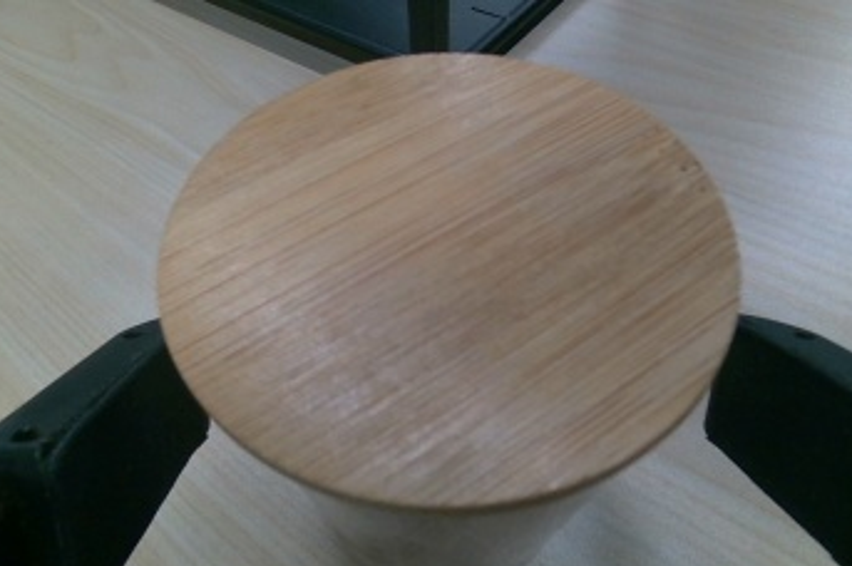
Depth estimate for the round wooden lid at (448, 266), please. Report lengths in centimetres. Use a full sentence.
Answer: Seen from the camera, the round wooden lid at (448, 266) lies at a depth of 6.0 centimetres.
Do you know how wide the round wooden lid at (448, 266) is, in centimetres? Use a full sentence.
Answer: Side to side, the width of the round wooden lid at (448, 266) is about 6.3 centimetres.
